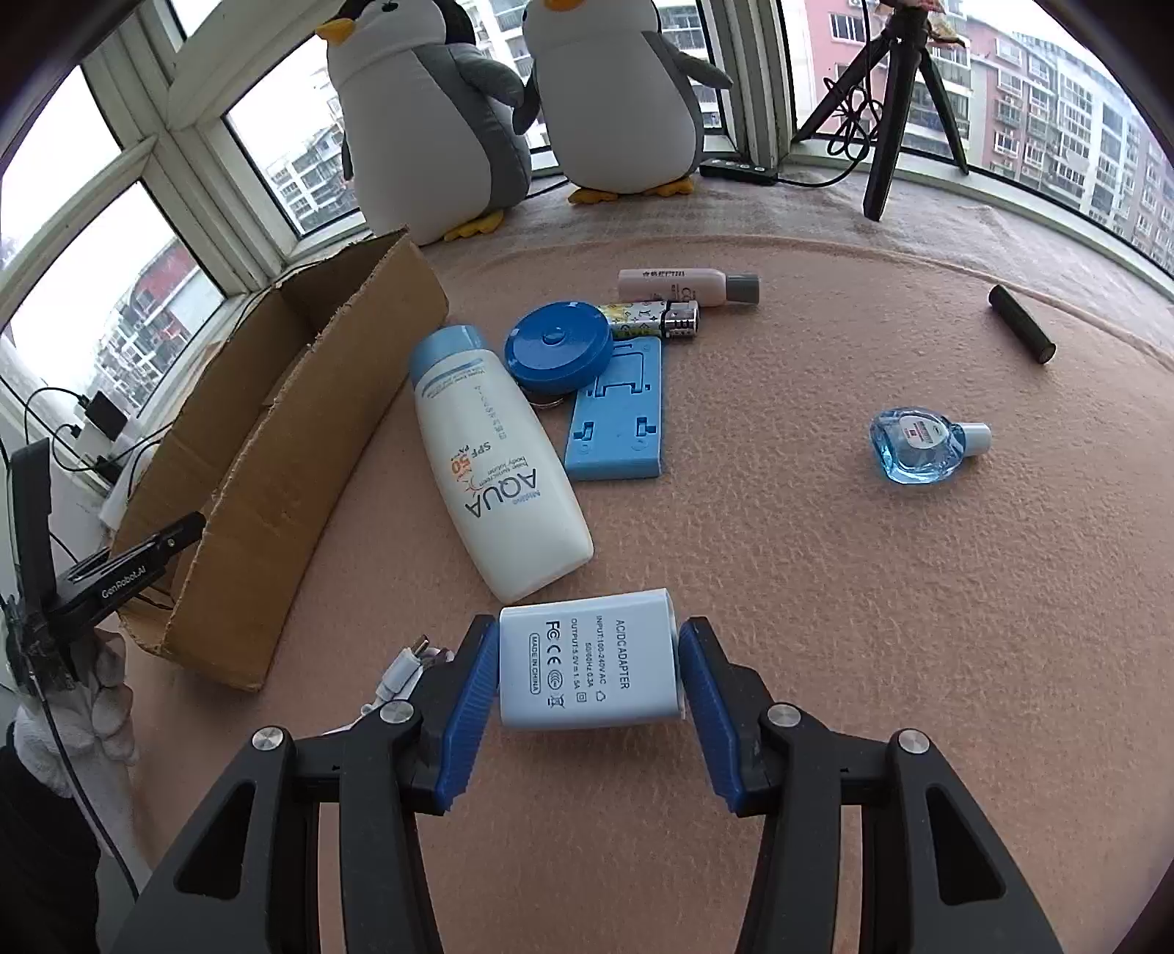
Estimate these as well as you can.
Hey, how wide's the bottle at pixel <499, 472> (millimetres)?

45 millimetres

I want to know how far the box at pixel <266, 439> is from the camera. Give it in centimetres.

15.3 centimetres

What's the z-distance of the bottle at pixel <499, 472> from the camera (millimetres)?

156 millimetres

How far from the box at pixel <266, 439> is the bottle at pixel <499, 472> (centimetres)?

10.4 centimetres

